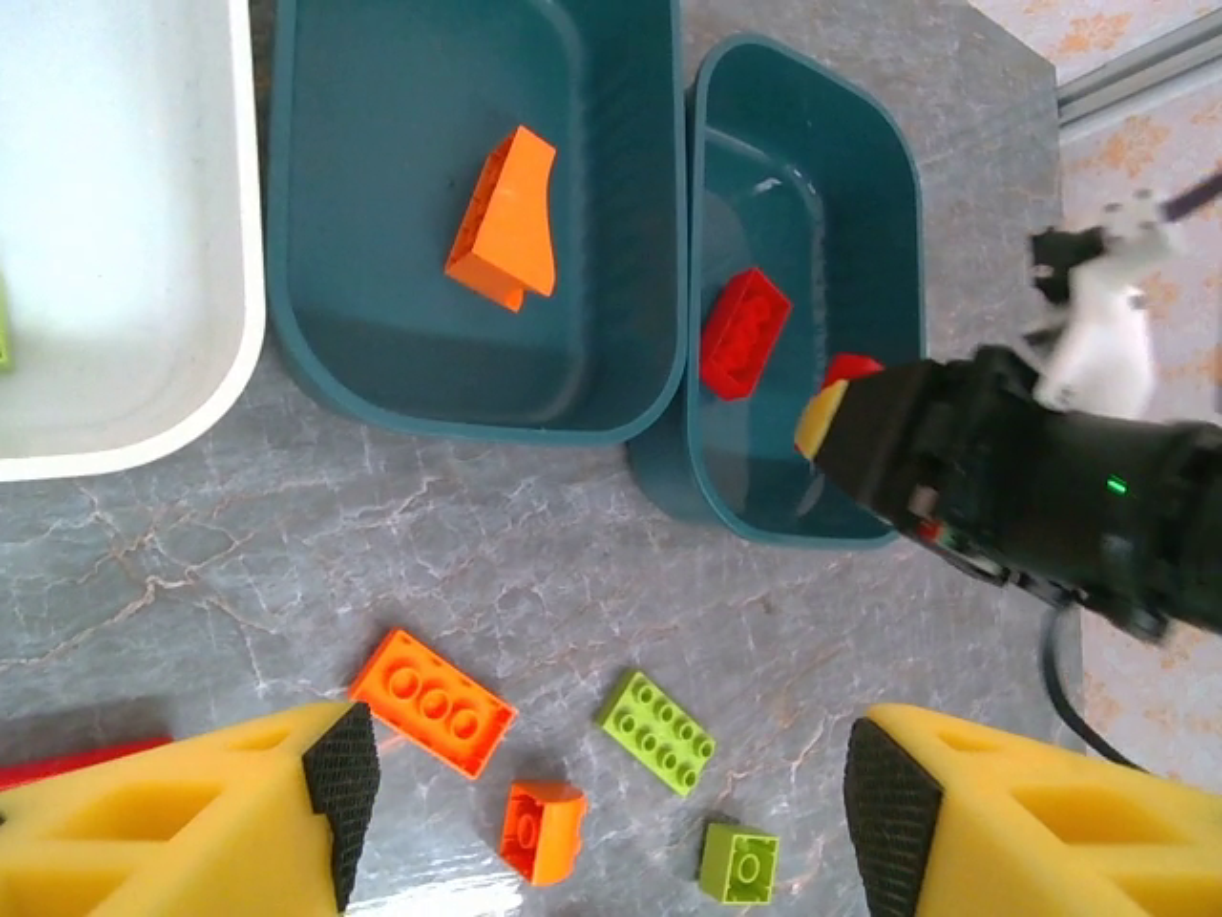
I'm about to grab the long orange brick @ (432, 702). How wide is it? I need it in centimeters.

3.1 centimeters

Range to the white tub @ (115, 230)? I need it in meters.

0.260 meters

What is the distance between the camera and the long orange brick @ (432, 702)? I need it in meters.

0.303 meters

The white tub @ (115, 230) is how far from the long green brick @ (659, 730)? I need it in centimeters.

30.6 centimeters

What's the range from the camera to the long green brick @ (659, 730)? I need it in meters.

0.361 meters

